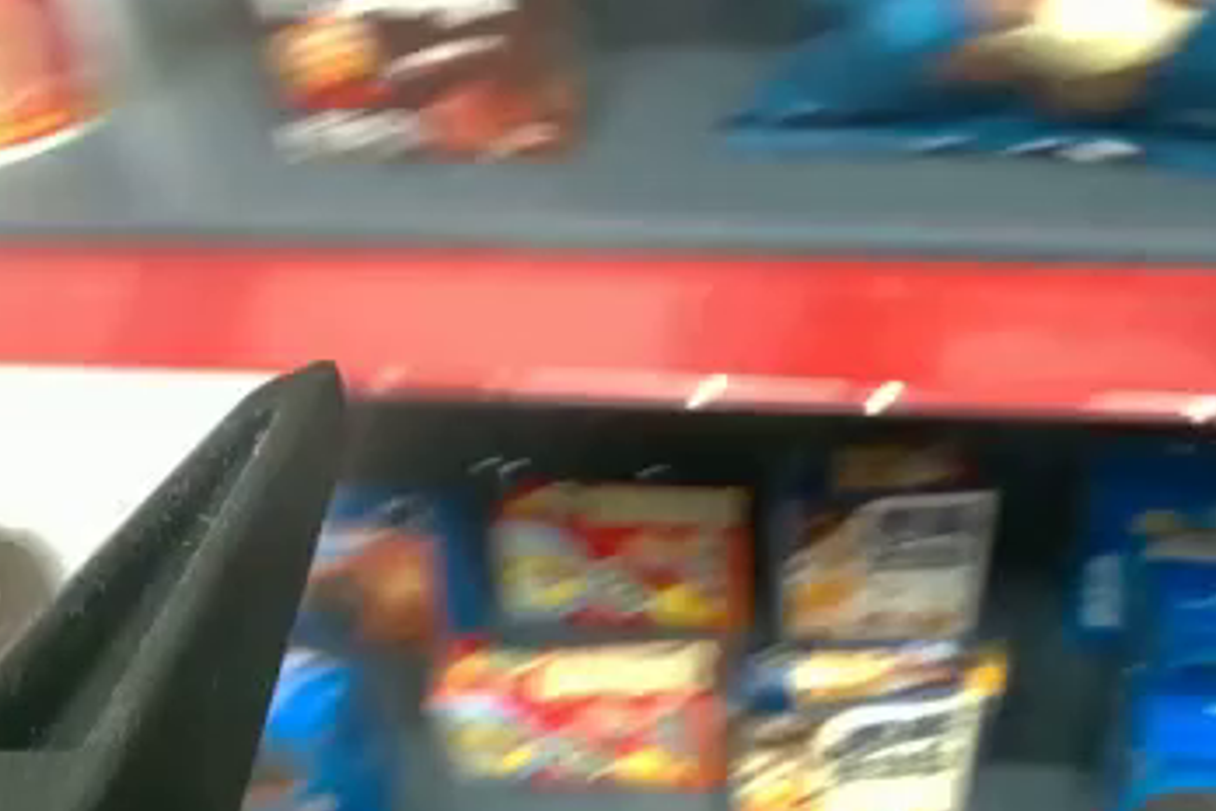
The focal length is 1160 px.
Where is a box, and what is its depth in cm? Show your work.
Location: (889, 515)
Edges: (780, 543), (990, 543)
Span in the image = 990 - 780 = 210 px
Actual span ≈ 11.0 cm
Distance from the camera = focal length * actual span / span in the image = 1160 * 11.0 / 210 = 60.8 cm
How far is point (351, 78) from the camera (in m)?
0.35
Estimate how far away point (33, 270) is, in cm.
35.1
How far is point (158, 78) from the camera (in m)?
0.41
